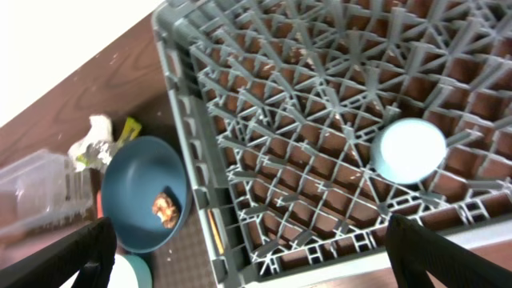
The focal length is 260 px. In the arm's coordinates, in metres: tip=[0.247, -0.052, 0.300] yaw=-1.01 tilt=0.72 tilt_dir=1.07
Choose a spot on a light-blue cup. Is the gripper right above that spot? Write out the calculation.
Light-blue cup: pixel (410, 144)
Going straight down, the gripper lands at: (338, 203)
Error right in the picture ≈ 0.081 m
Error up in the picture ≈ 0.063 m
Picture right, in the arm's axes = (cos(yaw), sin(yaw)) = (cos(-1.01), sin(-1.01)) = (0.532, -0.847)
Picture up, in the arm's axes = (-sin(yaw), cos(yaw)) = (0.847, 0.532)
Move = error right × picture right + error up × picture up = 0.081 × (0.532, -0.847) + 0.063 × (0.847, 0.532) = (0.096, -0.035) m
Goal = tip + move = (0.247, -0.052) + (0.096, -0.035) = (0.343, -0.087) m
Length of the move = √(0.096² + (-0.035)²) = 0.102 m
Lined up (within 0.02 m)? 0.102 ≥ 0.02, so no
